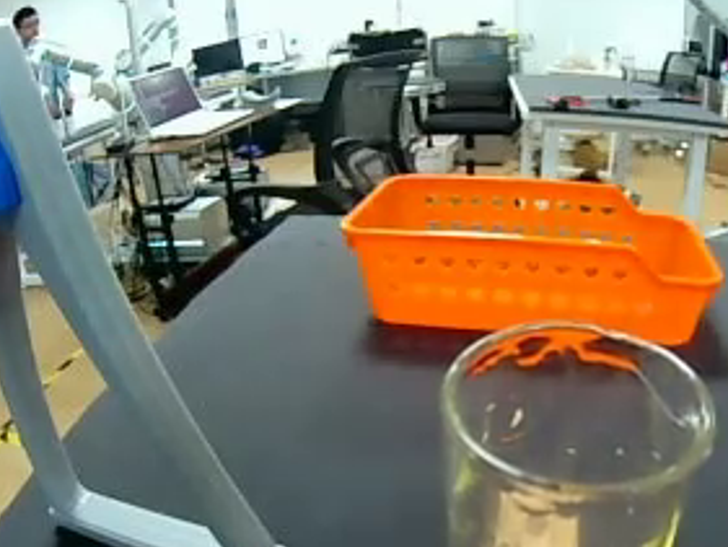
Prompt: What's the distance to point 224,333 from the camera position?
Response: Approximately 0.48 metres.

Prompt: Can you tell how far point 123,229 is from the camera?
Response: The depth is 2.87 metres.

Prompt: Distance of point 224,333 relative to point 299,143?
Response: Straight line: 4.81 metres.

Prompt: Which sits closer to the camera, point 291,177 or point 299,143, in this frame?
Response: Point 291,177 is closer.

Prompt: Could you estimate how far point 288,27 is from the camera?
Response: 5.24 metres or so.

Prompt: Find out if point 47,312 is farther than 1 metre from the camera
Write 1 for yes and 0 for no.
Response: 1

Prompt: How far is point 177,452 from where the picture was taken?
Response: It's roughly 0.21 metres from the lens.

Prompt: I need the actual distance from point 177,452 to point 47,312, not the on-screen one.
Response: Approximately 2.77 metres.

